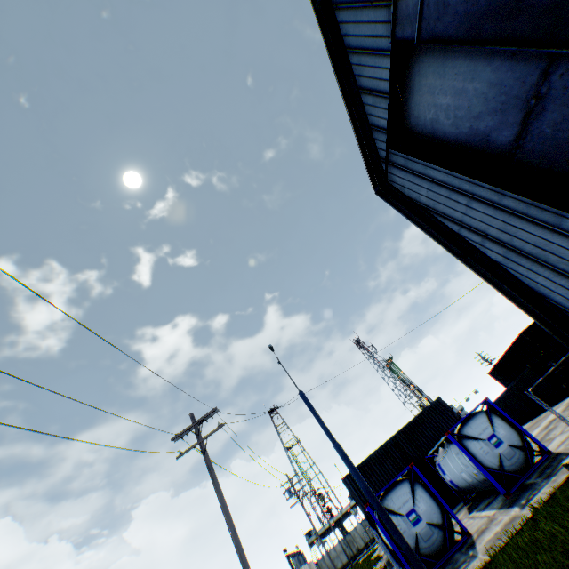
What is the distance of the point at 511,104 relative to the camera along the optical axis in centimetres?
801

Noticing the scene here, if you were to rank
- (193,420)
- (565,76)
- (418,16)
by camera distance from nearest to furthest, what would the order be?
(565,76) → (418,16) → (193,420)

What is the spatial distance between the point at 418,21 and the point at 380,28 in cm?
172

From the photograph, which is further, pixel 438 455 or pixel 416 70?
pixel 438 455

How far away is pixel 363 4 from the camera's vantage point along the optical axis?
9.58 meters

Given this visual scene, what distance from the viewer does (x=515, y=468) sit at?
499 inches

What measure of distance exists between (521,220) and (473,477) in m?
12.8

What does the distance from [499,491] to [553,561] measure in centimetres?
971

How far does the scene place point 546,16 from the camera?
6.12 m

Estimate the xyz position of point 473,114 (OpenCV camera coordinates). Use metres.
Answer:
(5.96, -5.37, 8.98)

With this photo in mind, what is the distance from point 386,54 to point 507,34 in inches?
159

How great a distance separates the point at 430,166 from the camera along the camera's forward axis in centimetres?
1073

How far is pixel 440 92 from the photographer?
9461 mm

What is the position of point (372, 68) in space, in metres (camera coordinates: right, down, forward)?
(3.26, -8.06, 10.59)

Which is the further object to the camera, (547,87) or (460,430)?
(460,430)

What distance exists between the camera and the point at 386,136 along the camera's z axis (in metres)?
11.8

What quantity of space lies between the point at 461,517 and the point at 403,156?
61.1ft

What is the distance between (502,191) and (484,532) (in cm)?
1229

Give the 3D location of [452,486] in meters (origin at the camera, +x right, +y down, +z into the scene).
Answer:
(10.34, 12.41, 17.45)

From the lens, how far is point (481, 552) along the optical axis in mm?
9156

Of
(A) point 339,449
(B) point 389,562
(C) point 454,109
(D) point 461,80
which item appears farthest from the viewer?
(B) point 389,562

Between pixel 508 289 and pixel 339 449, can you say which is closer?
pixel 508 289

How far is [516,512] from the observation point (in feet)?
32.1
